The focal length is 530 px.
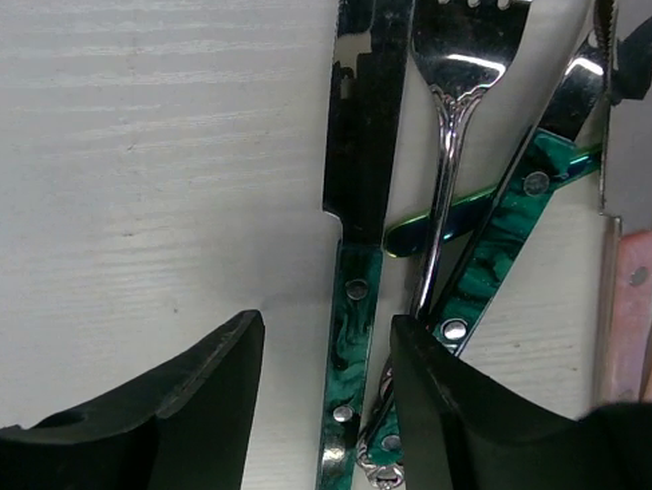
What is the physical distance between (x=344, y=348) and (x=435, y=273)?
0.035m

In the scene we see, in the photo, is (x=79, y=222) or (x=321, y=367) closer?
(x=79, y=222)

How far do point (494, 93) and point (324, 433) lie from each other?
116 mm

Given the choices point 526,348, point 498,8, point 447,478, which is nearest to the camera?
point 447,478

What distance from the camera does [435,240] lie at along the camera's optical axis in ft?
0.464

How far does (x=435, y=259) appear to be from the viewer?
0.143 m

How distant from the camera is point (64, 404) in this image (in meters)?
0.171

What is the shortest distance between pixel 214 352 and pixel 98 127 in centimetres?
6.5

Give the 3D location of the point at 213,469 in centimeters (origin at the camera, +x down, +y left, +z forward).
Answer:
(4.3, 2.1, 9.8)

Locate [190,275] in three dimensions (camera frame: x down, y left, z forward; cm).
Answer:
(0.9, 3.8, 15.1)

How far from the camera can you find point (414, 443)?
0.102 m

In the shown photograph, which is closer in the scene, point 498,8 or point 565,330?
point 498,8

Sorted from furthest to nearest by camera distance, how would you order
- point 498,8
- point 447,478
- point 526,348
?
point 526,348 > point 498,8 > point 447,478

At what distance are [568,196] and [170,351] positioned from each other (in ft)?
0.411

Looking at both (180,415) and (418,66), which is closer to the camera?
(180,415)

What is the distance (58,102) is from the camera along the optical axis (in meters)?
0.130

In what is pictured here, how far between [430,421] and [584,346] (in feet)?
0.346

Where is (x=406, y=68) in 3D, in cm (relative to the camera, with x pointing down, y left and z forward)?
(-4.2, -1.9, 12.5)

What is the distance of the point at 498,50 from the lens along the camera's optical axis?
0.404 ft

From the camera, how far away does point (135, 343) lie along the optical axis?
0.160 m

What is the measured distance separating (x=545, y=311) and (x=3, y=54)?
16.0 centimetres

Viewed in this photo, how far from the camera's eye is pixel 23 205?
14.1cm

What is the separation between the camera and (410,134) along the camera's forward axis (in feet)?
0.440
